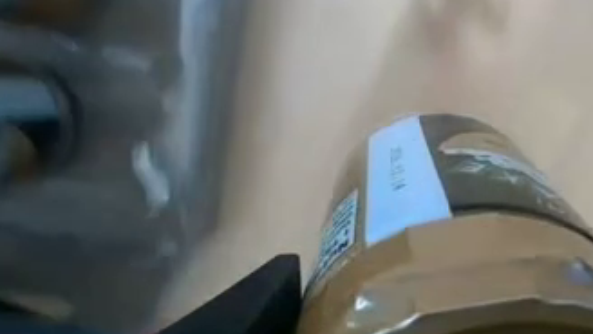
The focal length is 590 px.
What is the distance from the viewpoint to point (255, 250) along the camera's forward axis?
280 millimetres

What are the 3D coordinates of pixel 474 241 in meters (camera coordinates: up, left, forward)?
(-0.010, -0.023, 0.073)

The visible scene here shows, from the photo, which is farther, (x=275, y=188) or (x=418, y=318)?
(x=275, y=188)

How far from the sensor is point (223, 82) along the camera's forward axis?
27.2 centimetres

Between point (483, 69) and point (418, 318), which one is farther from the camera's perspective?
point (483, 69)

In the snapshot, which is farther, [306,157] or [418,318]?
[306,157]

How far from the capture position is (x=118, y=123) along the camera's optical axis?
0.277 m

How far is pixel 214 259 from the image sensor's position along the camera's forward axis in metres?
0.283

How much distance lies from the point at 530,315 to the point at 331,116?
8.38 inches

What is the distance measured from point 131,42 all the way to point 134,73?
0.013 m

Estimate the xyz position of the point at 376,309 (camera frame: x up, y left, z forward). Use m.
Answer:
(-0.016, -0.009, 0.066)

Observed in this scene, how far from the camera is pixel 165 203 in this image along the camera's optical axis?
28.1 centimetres

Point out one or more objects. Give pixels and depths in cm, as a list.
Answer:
- tan-brown cylinder (483, 325): 6.0 cm

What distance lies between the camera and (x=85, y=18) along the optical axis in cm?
27.4

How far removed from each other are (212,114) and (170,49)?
0.033 meters

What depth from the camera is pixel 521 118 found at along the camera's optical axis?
0.845ft

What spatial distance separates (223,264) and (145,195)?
1.85 inches

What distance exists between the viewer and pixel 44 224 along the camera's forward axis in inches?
10.58
